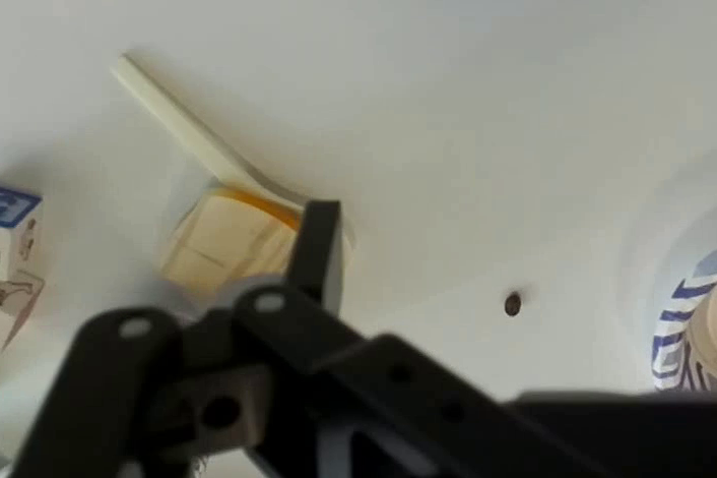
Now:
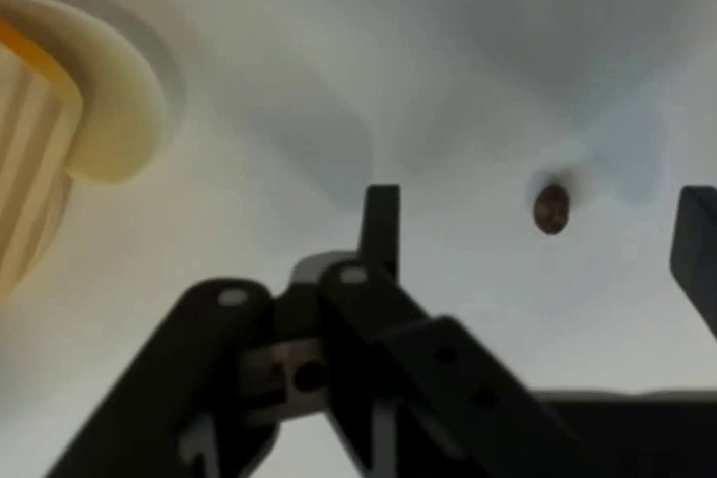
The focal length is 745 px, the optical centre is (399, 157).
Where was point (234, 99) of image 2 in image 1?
[375, 246]
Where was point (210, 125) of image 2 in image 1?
[362, 256]
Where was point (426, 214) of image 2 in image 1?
[454, 301]
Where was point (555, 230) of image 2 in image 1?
[513, 314]
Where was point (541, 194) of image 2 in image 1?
[508, 298]
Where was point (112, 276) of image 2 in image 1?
hidden
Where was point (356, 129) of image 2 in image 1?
[427, 263]
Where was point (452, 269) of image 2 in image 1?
[464, 325]
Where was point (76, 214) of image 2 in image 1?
hidden
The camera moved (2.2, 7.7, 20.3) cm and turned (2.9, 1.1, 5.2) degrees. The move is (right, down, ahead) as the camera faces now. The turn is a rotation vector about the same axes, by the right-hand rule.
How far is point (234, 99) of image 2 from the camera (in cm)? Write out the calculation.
Match in image 1: (375, 246)
Lens distortion: small
With the camera's turn undone = (375, 246) rotated by (-2.9, -1.1, -5.2) degrees = (370, 287)
Disparity in y = 287 - 99 = 188 px
Pixels from centre = 287 - 157 = 130 px
Depth = (focal length * move down - pixels from centre * move ahead) / disparity = (745 * 7.7 - 130 * 20.3) / 188 = (5736.5 - 2639) / 188 = 3097.5 / 188 = 16.5 cm
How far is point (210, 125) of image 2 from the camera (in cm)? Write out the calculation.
Match in image 1: (362, 256)
Lens distortion: small
With the camera's turn undone = (362, 256) rotated by (-2.9, -1.1, -5.2) degrees = (358, 298)
Disparity in y = 298 - 125 = 173 px
Pixels from centre = 298 - 157 = 141 px
Depth = (focal length * move down - pixels from centre * move ahead) / disparity = (745 * 7.7 - 141 * 20.3) / 173 = (5736.5 - 2862.3) / 173 = 2874.2 / 173 = 16.6 cm
